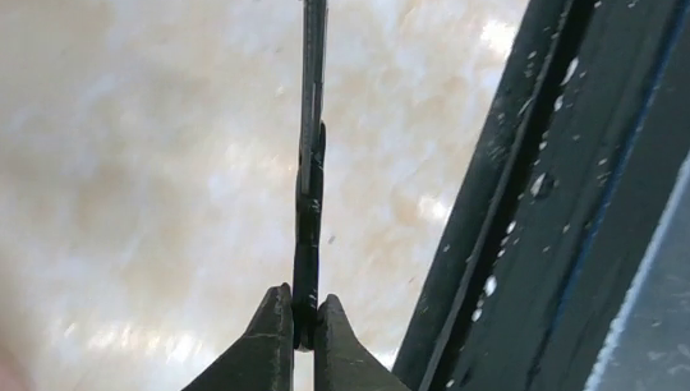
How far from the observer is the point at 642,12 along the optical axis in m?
0.33

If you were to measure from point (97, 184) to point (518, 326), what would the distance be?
0.25 m

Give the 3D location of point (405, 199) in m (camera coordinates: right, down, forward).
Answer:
(0.030, 0.003, 0.286)

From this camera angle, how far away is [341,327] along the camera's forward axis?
115 millimetres

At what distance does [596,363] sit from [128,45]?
345mm

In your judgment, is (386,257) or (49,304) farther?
(386,257)

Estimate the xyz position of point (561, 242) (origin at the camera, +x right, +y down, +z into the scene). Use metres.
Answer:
(0.128, 0.028, 0.338)

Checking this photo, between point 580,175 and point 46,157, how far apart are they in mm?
283

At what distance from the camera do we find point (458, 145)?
29.3 cm

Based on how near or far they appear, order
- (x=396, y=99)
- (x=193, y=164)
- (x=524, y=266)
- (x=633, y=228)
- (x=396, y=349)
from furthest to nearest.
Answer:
(x=633, y=228)
(x=524, y=266)
(x=396, y=349)
(x=396, y=99)
(x=193, y=164)

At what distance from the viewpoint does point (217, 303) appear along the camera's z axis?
25.1cm

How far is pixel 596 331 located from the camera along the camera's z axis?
367mm

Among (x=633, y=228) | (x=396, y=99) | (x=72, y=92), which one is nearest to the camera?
(x=72, y=92)

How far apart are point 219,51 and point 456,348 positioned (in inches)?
8.39

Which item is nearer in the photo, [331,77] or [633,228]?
[331,77]

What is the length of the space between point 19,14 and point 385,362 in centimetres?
23.7

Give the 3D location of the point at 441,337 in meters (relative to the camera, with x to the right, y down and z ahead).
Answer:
(0.055, 0.083, 0.320)

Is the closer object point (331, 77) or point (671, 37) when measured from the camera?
point (331, 77)

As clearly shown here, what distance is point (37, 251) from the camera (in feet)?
0.69

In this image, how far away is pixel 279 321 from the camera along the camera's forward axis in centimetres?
11.6

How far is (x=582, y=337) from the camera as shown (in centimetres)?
36.2

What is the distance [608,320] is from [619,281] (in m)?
0.03

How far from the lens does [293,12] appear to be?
9.44 inches
